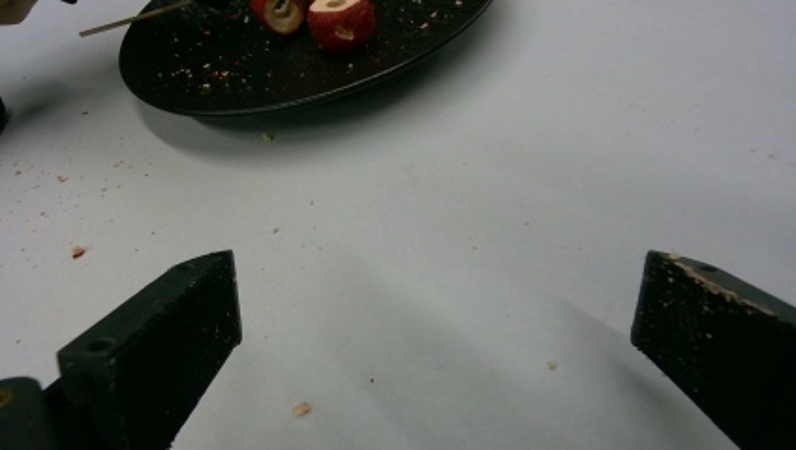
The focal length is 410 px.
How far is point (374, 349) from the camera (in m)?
0.119
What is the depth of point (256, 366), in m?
0.122
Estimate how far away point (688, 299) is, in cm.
7.1
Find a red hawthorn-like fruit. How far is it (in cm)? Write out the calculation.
Location: (340, 19)
Edge pixels: (310, 26), (374, 26)
Size in pixels = 374 - 310 = 64 px
Real size ≈ 2.9 cm
Distance = focal length × real size / size in pixels = 410 × 2.9 / 64 = 18.6 cm
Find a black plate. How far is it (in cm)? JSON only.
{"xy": [205, 64], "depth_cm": 20.9}
